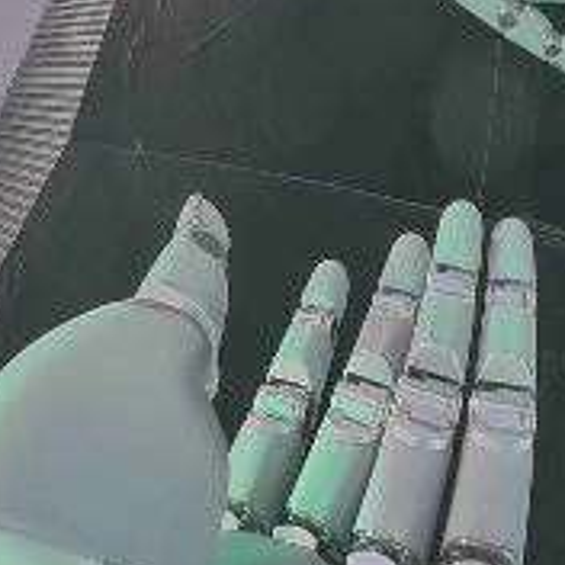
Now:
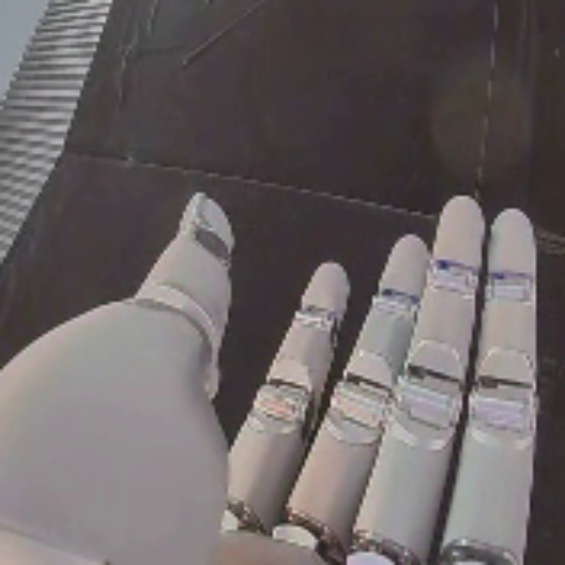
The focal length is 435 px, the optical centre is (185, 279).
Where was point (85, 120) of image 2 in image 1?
[91, 108]
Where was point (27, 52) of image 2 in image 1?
[33, 40]
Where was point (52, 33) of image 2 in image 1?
[59, 21]
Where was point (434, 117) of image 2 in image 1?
[439, 112]
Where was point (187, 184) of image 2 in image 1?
[189, 178]
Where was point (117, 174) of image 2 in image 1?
[124, 163]
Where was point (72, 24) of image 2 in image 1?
[78, 11]
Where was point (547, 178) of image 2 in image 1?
[550, 173]
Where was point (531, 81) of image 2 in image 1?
[535, 79]
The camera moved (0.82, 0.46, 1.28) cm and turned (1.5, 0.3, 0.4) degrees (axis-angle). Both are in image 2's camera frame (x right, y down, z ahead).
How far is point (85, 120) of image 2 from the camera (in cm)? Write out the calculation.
In image 1: (91, 108)
Lens distortion: too large to triangulate
Depth: about 113.8 cm
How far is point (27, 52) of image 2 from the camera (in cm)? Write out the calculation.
In image 1: (33, 40)
Lens distortion: too large to triangulate
Depth: about 143.9 cm
